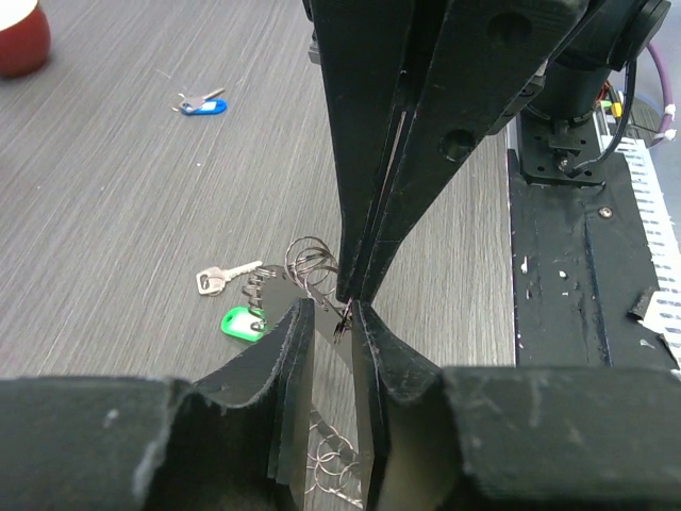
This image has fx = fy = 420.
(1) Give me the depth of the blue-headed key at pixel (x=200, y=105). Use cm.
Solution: approx. 44.1 cm
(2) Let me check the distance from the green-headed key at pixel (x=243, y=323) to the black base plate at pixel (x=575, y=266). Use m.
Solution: approx. 0.256 m
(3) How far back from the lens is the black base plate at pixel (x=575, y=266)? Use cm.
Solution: approx. 32.2 cm
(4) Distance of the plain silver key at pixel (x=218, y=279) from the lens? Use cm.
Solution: approx. 32.7 cm
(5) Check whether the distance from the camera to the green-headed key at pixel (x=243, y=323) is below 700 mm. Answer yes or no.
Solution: yes
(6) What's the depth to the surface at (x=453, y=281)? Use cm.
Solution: approx. 31.9 cm
